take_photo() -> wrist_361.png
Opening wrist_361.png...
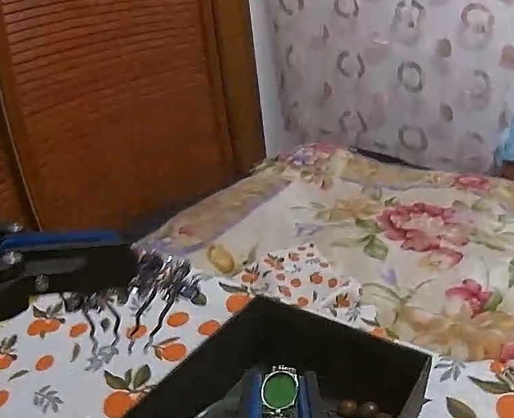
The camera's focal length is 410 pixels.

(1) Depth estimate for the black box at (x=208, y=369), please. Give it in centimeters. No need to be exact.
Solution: 25 cm
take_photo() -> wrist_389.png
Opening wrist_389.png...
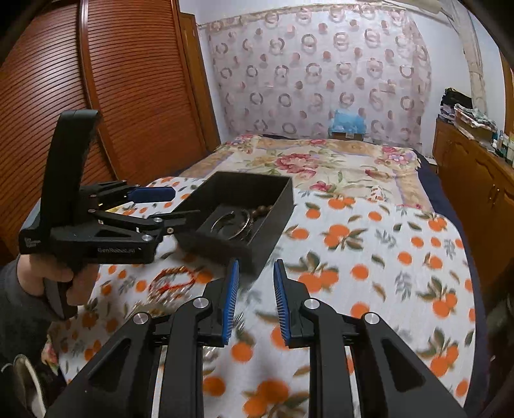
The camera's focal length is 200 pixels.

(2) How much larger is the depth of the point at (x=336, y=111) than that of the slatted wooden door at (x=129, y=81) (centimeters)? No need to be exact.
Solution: 98 cm
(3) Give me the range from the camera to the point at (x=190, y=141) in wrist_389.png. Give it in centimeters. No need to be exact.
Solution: 124 cm
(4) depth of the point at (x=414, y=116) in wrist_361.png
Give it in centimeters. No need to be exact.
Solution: 194 cm
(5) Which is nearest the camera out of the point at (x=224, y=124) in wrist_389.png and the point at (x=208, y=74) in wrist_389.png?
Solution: the point at (x=208, y=74) in wrist_389.png
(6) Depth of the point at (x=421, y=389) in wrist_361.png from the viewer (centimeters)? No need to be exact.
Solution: 20 cm
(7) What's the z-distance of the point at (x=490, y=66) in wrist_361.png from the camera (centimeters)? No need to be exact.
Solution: 162 cm
